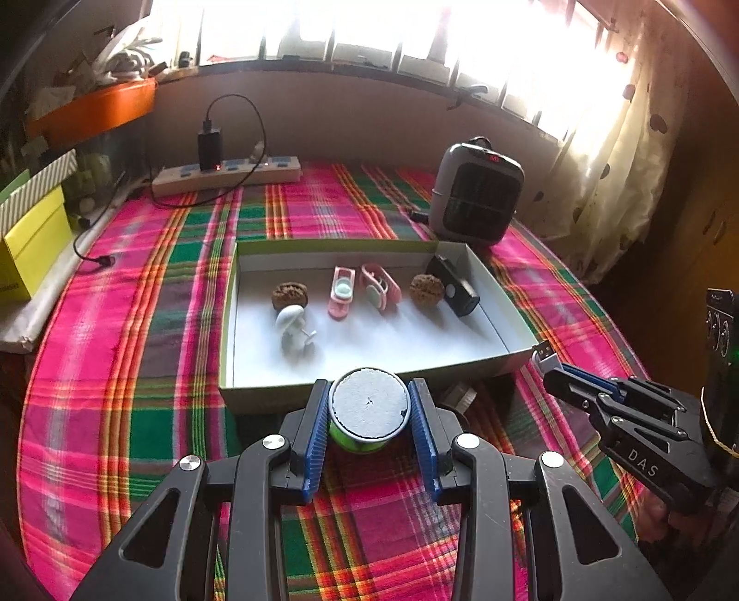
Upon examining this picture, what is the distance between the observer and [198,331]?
0.658 feet

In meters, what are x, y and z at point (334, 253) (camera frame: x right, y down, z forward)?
(-0.033, -0.058, 0.265)

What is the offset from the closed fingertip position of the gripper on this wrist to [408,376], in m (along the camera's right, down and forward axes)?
(0.024, 0.003, 0.040)

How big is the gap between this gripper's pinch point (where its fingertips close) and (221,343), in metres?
0.09

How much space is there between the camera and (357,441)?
3.84 inches

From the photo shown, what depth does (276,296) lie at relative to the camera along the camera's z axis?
21.3 cm

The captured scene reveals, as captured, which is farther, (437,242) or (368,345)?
(437,242)

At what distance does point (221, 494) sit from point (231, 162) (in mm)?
496

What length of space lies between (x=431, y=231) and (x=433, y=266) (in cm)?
11.7

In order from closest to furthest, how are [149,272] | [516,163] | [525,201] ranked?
[149,272]
[516,163]
[525,201]

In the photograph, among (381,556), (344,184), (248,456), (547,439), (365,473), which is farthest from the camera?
(344,184)

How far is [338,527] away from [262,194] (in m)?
0.41

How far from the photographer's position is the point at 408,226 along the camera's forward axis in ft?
1.24

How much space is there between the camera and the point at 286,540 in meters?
0.12

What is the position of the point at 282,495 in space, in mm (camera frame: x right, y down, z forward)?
(-24, 49, 64)

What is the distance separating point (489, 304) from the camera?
27.2 centimetres

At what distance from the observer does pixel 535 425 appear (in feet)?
0.65

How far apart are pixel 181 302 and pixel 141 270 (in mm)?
81

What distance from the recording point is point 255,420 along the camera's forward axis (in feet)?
0.54

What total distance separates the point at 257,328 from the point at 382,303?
0.11m

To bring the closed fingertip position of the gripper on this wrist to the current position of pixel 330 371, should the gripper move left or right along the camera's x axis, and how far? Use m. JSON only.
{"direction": "left", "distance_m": 0.027}

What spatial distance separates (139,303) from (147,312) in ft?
0.06

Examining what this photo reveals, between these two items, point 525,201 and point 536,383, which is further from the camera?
point 525,201

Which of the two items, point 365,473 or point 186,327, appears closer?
point 365,473

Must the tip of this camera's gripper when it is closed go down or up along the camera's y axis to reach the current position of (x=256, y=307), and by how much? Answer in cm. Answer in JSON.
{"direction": "up", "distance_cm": 4.0}

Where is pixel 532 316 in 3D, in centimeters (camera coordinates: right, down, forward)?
(19.2, 0.3, 29.7)

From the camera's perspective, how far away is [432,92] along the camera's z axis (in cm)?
47.0
